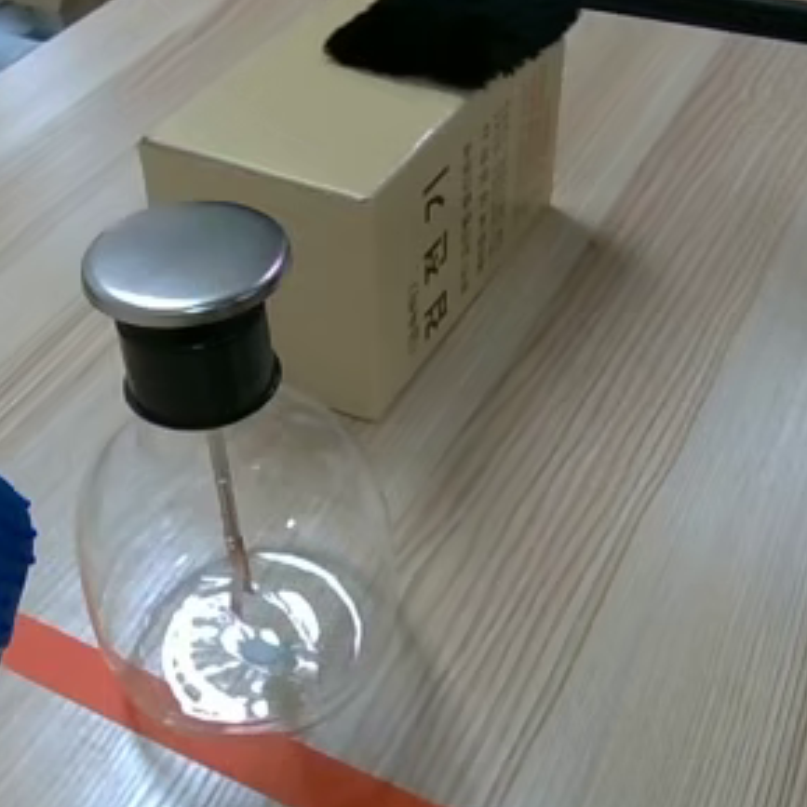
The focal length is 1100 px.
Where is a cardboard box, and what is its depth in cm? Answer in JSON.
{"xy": [406, 188], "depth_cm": 38.1}
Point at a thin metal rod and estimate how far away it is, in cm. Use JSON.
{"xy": [219, 448], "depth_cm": 27.9}
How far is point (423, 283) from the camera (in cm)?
42.2
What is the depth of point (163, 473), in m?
0.28
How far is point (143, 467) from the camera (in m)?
0.29
